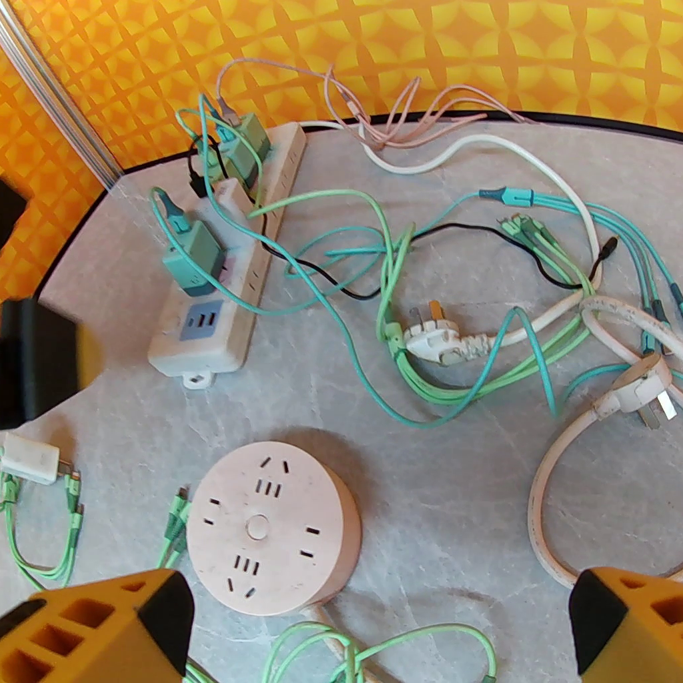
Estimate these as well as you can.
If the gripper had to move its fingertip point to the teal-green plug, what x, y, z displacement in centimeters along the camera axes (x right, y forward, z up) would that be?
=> -12.6, 21.3, 12.6
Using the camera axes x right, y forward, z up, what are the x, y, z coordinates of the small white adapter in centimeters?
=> -30.1, 30.2, -8.7
